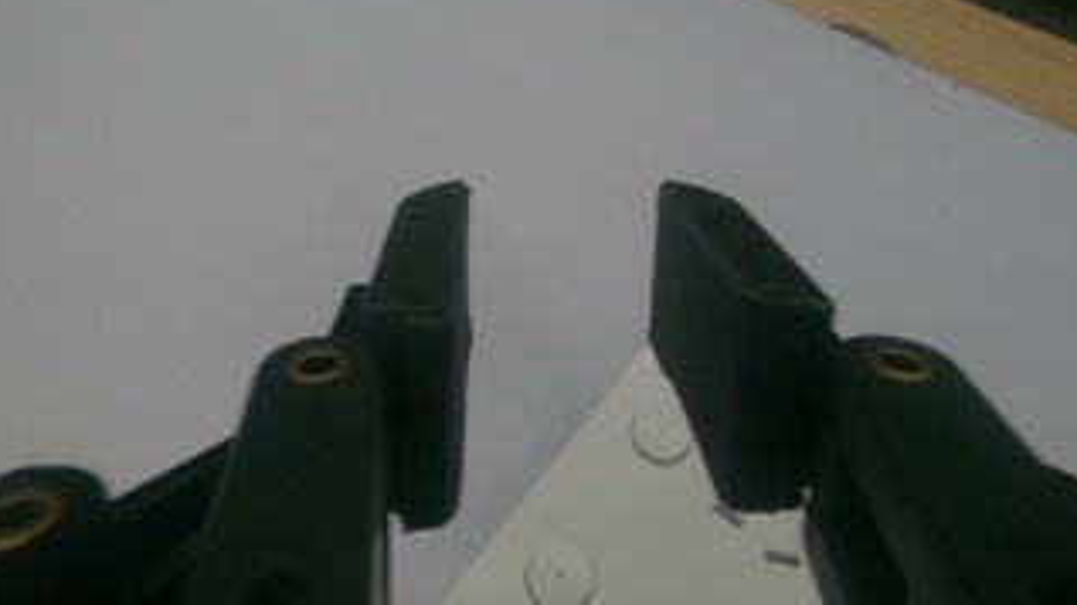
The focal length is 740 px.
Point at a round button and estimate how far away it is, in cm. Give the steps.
Location: (558, 565)
Endpoints: (528, 572), (592, 572)
Size in pixels = 592 - 528 = 64 px
Actual size ~ 1.4 cm
Depth = focal length * actual size / size in pixels = 740 * 1.4 / 64 = 16.2 cm
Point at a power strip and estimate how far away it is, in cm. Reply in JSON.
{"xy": [620, 535], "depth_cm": 16.3}
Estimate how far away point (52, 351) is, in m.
0.218
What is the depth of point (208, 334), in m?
0.224
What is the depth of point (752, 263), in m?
0.081
